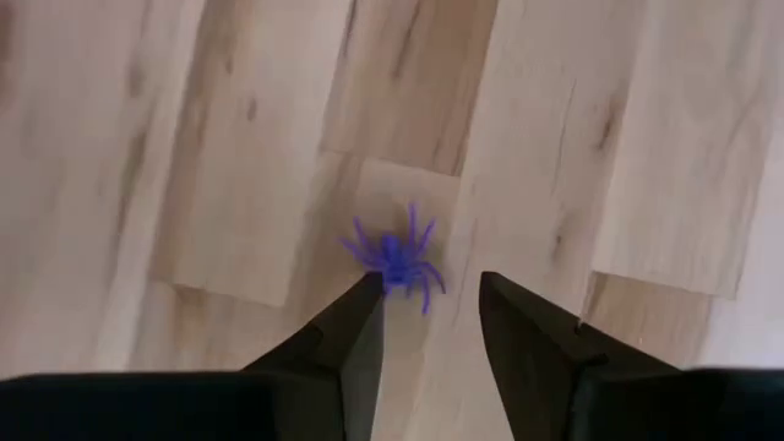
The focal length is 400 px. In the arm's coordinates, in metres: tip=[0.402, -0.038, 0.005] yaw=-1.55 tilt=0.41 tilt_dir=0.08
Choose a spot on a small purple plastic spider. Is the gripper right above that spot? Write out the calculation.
Small purple plastic spider: at (401, 265)
Where the gripper would land: (435, 283)
Gap right in the image ≈ -0.010 m
Gap up in the image ≈ 0.005 m
Image right, in the arm's axes = (cos(yaw), sin(yaw)) = (cos(-1.55), sin(-1.55)) = (0.021, -1.000)
Image up, in the arm's axes = (-sin(yaw), cos(yaw)) = (1.000, 0.021)
Move = gap right × image right + gap up × image up = -0.010 × (0.021, -1.000) + 0.005 × (1.000, 0.021) = (0.005, 0.010) m
New position = tip + move = (0.402, -0.038) + (0.005, 0.010) = (0.407, -0.028) m
Distance to move = √(0.005² + 0.010²) = 0.011 m
Lined up (within 0.02 m)? 0.011 < 0.02, so yes
